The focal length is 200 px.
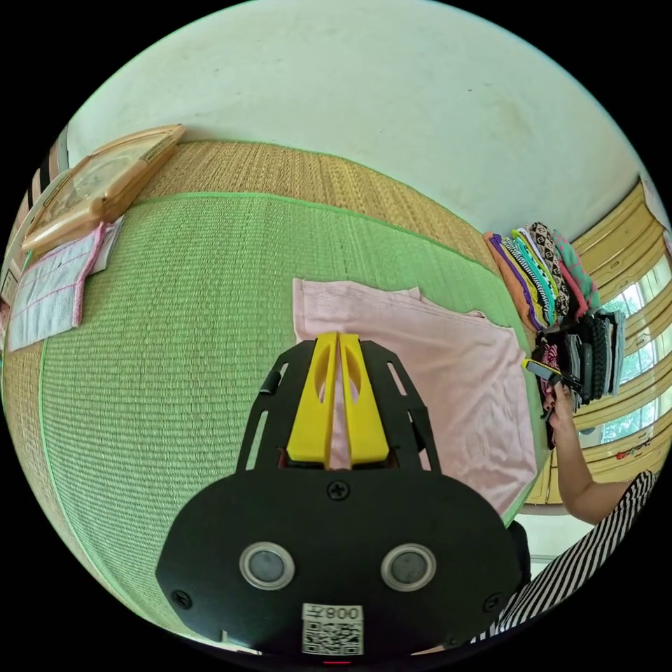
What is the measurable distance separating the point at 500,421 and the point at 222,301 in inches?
18.90

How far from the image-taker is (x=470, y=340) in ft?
1.034

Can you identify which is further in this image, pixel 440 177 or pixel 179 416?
pixel 440 177

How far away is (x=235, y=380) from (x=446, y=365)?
0.892ft

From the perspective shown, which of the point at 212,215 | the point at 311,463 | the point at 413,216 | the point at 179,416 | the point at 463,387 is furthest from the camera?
the point at 413,216

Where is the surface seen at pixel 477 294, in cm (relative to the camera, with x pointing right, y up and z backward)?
(34.5, 12.0, -40.9)

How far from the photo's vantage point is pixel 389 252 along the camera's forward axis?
0.308 m

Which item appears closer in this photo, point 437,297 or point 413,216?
point 437,297

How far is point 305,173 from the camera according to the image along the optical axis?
1.006ft

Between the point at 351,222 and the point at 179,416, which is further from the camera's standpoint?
the point at 351,222

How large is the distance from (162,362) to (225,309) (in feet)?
0.271

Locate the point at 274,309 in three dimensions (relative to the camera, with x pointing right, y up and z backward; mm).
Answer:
(-67, 36, -201)

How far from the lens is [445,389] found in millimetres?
247

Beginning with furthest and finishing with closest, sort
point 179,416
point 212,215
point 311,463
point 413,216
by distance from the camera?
1. point 413,216
2. point 212,215
3. point 179,416
4. point 311,463

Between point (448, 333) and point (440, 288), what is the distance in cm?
10.1

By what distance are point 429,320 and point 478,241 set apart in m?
0.631

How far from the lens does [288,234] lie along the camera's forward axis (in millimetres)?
240

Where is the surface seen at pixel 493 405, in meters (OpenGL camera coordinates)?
(0.285, -0.115, -0.286)

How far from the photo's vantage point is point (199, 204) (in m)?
0.199

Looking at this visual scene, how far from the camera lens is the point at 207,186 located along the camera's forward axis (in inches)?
8.41

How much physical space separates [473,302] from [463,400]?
253 millimetres

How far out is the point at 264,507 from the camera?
1.63 inches

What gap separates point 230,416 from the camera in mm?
152
